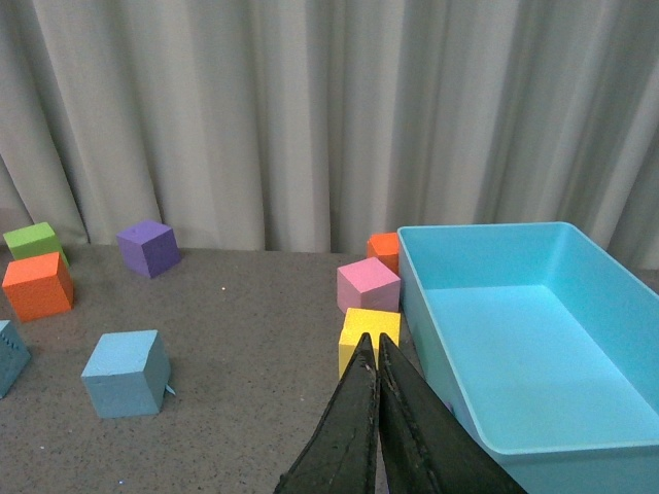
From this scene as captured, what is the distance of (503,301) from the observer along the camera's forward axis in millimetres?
563

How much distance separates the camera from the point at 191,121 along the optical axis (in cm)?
58.9

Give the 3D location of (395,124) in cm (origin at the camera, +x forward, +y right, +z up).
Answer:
(58.3, 9.4, 18.2)

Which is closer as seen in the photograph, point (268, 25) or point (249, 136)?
point (268, 25)

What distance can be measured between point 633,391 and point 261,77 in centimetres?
60.1

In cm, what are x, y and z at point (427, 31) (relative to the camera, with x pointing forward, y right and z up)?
(55.7, 13.4, 30.3)

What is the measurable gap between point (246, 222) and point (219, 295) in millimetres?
144

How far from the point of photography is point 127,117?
0.581 meters

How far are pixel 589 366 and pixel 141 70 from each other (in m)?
0.689

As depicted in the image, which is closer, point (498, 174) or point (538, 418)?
point (538, 418)

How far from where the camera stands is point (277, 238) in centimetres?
71.8

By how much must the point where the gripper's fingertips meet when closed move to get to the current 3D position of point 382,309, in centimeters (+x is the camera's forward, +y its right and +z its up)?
(41.2, 5.7, -4.9)

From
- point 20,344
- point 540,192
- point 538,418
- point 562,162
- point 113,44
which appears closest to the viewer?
point 538,418

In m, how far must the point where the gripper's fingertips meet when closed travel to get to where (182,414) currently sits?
0.376

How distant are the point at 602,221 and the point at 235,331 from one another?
579mm

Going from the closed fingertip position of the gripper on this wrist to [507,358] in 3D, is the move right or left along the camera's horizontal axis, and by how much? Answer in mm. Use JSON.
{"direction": "right", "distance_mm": 196}

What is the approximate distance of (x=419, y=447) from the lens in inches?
2.55

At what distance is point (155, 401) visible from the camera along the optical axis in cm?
40.6

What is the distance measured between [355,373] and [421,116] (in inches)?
23.73

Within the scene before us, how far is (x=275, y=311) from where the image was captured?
55.2 cm

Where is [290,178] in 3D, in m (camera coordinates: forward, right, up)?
(0.635, -0.061, 0.114)

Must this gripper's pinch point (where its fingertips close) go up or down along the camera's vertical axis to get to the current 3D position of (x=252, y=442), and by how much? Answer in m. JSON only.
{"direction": "down", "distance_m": 0.157}

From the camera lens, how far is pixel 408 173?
65.6 centimetres

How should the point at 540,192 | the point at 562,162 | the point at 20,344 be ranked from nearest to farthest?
the point at 20,344
the point at 562,162
the point at 540,192

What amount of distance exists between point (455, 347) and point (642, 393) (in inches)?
7.45

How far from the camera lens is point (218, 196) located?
0.642m

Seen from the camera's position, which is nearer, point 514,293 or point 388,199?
point 514,293
